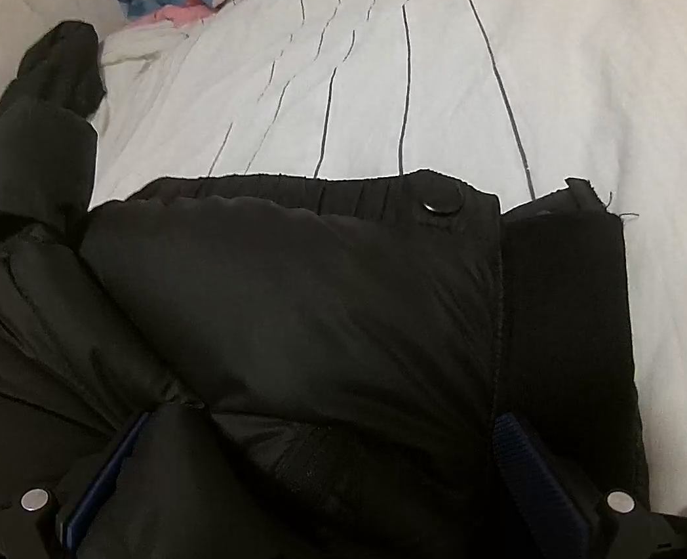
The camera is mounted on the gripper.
Of the two, the spot at pixel (137, 98) and the spot at pixel (400, 12), which is closest to the camera?
Answer:
spot at pixel (400, 12)
Give me the range from the camera to the spot at pixel (217, 21). Give it in m. Round it.
Answer:
0.61
If I'm looking through this camera, how far away is the spot at pixel (493, 36)? Give it in m. Round it.
Answer:
0.20
what is distance of the spot at pixel (118, 149) to the camera
Give it in m. Round it.
Answer:
0.52
What's the distance to the spot at pixel (202, 151) from the camera position? Give it in m. Round it.
Answer:
0.32
